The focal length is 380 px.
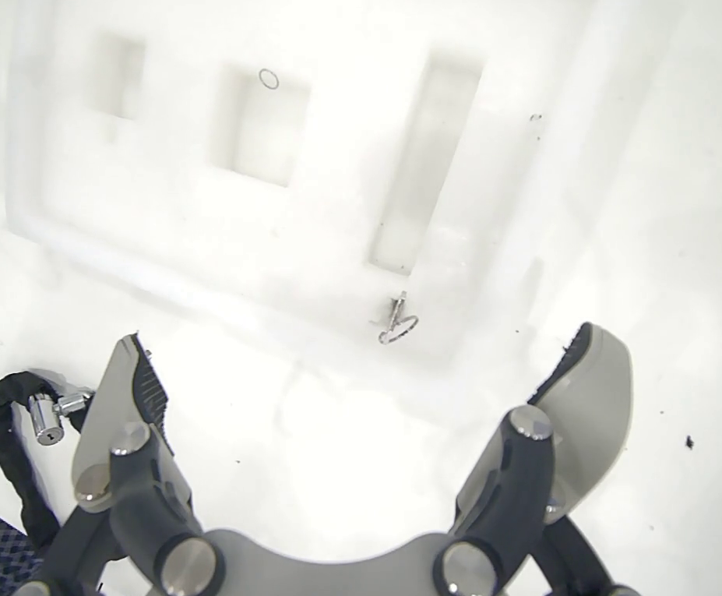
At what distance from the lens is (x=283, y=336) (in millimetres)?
245

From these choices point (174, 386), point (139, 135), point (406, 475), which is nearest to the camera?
point (139, 135)

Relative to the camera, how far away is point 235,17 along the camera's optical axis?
0.181m

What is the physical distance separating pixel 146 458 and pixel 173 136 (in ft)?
0.604

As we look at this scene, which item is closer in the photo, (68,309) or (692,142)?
(692,142)

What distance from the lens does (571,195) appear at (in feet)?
0.618

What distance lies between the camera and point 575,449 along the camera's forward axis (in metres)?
0.081

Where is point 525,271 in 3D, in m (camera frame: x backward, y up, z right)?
(-0.169, 0.012, 0.072)

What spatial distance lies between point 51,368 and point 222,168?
0.841 feet

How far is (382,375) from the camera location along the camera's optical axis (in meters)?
0.235

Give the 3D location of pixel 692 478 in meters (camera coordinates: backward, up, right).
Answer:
(-0.201, -0.102, 0.188)

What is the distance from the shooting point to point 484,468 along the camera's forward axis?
8.1 cm

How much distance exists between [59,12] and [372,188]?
0.214 metres

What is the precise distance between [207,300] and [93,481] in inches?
6.20

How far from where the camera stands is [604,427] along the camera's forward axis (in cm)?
8.3

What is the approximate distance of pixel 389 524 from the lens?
0.836 feet

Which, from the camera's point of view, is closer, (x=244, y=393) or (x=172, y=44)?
(x=172, y=44)

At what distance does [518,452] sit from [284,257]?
0.503ft

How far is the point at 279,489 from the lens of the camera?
10.70 inches

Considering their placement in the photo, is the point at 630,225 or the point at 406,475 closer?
the point at 630,225

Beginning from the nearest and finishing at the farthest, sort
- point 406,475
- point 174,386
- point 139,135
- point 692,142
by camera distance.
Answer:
point 692,142
point 139,135
point 406,475
point 174,386

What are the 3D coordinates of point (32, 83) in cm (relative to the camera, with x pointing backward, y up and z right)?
(-21.1, 13.3, -20.3)

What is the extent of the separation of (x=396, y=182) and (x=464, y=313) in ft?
0.230
